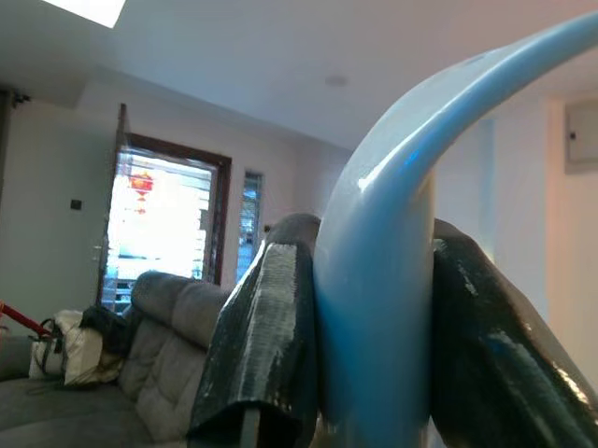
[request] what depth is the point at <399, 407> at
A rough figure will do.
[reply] 63 mm.
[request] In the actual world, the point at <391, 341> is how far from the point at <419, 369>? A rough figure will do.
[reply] 8 mm.
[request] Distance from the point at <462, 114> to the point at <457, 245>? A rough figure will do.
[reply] 23 mm.
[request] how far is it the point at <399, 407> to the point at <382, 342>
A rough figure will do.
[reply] 12 mm.
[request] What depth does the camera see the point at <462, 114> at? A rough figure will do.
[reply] 60 mm.
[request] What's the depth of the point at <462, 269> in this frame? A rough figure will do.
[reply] 64 mm.
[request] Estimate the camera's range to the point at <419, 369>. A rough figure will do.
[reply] 64 mm.
